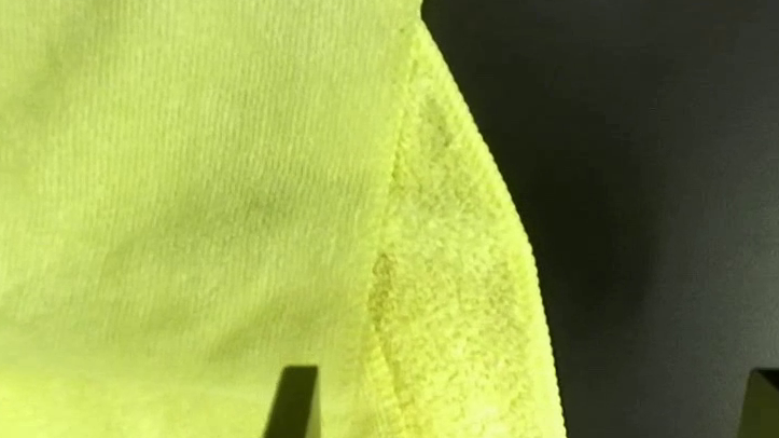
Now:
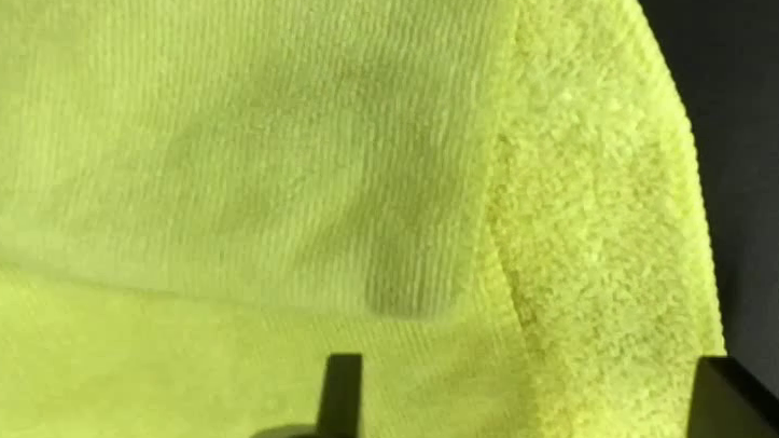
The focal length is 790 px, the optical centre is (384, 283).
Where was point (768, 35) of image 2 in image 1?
[594, 177]
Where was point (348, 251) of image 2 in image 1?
[255, 350]
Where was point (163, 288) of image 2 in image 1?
[98, 376]
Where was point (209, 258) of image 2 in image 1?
[138, 351]
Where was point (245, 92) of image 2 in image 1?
[170, 216]
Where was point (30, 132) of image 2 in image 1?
out of view
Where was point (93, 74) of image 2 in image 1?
[41, 199]
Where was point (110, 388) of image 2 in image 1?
out of view
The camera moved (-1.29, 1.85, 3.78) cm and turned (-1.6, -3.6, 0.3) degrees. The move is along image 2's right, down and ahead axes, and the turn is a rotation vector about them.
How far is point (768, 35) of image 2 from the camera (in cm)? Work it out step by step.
Same point in image 1: (594, 177)
Lens distortion: small
Without the rotation = (594, 177) rotated by (1.6, 3.6, -0.3) degrees = (649, 151)
Parallax in x = 649 − 768 = -119 px
Pixels from centre = 649 − 384 = 265 px
Depth = (focal length × move right − pixels from centre × move ahead) ÷ parallax = (790 × (-1.29) − 265 × 3.78) ÷ (-119) = (-1019.1 − 1001.7) ÷ (-119) = -2020.8 ÷ (-119) = 17.0 cm
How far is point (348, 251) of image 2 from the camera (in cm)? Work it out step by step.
Same point in image 1: (255, 350)
Lens distortion: small
Without the rotation = (255, 350) rotated by (1.6, 3.6, -0.3) degrees = (306, 328)
Parallax in y = 328 − 251 = 77 px
Pixels from centre = 328 − 283 = 45 px
Depth = (focal length × move down − pixels from centre × move ahead) ÷ parallax = (790 × 1.85 − 45 × 3.78) ÷ 77 = (1461.5 − 170.1) ÷ 77 = 1291.4 ÷ 77 = 16.8 cm
